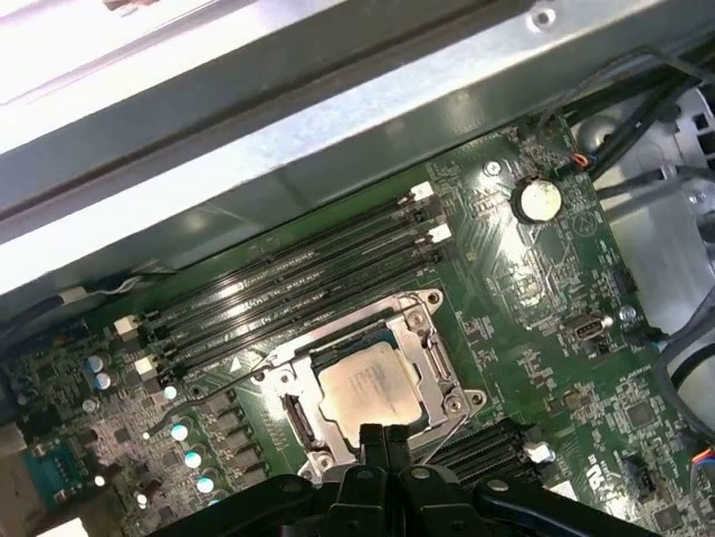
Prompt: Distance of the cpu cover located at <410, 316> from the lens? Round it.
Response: 21 cm

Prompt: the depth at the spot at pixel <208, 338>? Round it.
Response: 22 cm

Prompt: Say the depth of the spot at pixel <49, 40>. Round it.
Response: 23 cm

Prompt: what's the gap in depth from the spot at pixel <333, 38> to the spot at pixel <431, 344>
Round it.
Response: 15 cm

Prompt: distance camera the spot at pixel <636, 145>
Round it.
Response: 24 cm

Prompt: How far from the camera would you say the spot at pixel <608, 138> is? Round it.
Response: 23 cm

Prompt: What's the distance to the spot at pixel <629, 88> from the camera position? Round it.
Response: 23 cm

